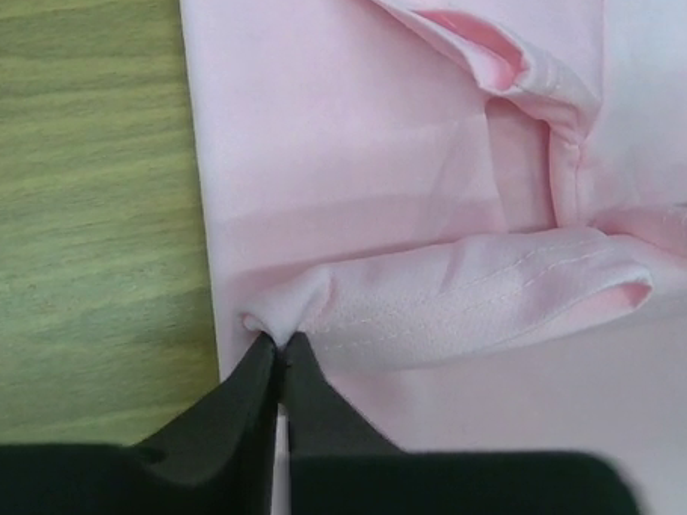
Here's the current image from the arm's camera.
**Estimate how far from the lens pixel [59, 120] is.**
About 18.1 centimeters.

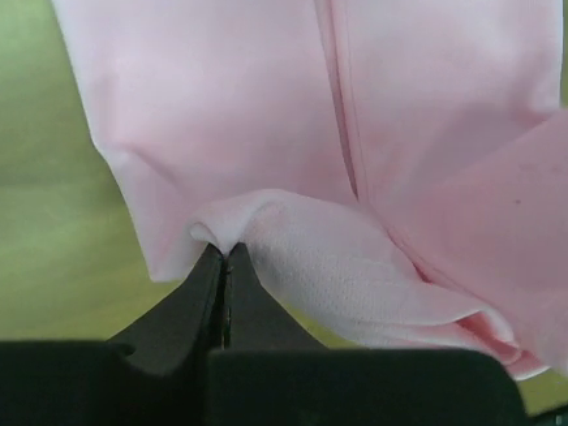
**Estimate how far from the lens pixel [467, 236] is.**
About 20.1 centimeters.

